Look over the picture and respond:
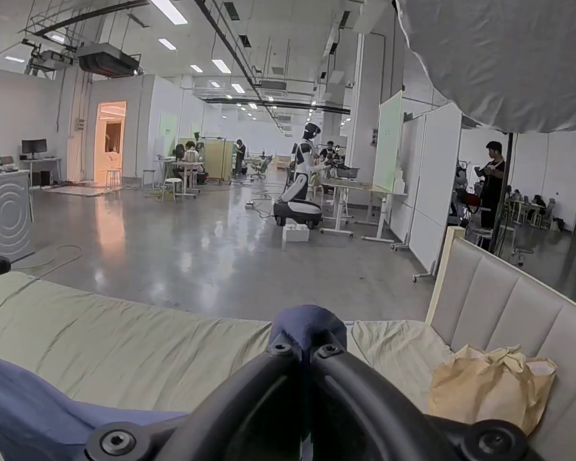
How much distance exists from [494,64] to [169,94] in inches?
295.74

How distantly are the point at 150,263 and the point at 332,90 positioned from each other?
238.61 inches

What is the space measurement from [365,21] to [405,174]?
2.792m

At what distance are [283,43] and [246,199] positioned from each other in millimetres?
4306

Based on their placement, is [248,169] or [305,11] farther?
[248,169]

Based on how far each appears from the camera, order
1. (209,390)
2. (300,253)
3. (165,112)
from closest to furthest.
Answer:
(209,390) → (300,253) → (165,112)

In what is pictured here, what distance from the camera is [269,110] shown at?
6.494 m

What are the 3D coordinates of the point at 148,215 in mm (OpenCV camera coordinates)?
(-2341, -235, 4142)

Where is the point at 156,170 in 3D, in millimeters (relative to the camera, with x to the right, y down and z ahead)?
(-3371, -1480, 6237)

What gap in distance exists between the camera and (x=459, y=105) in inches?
30.39

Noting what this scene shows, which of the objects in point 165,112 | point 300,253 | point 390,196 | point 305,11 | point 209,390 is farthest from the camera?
point 165,112

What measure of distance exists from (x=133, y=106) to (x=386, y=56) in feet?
20.443

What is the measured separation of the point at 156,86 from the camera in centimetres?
571.0

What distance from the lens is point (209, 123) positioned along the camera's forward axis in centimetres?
680.3

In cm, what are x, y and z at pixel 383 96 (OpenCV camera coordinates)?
(203.6, -290.6, 509.0)

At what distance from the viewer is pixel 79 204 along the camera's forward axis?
4.273 meters

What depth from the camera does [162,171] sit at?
628.0 cm

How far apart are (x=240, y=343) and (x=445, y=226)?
2.231 m

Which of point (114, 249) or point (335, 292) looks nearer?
point (335, 292)

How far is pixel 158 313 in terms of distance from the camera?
883 millimetres

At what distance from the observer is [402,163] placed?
3.675 m

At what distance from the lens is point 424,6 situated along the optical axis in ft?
1.844

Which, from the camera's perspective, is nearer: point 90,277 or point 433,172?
point 90,277
